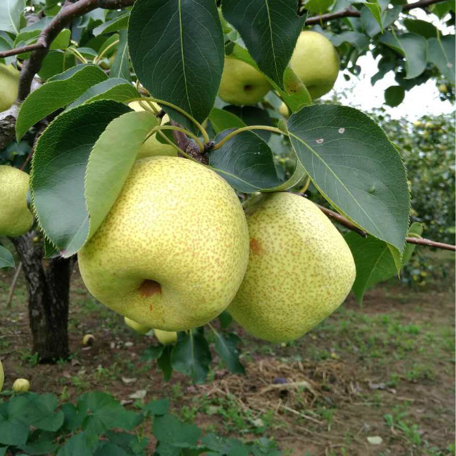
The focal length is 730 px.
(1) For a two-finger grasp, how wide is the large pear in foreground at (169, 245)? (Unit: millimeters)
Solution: Around 95 mm.
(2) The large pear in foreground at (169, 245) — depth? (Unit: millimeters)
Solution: Around 399 mm.
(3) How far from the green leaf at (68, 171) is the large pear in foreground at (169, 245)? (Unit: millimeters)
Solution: Around 72 mm.
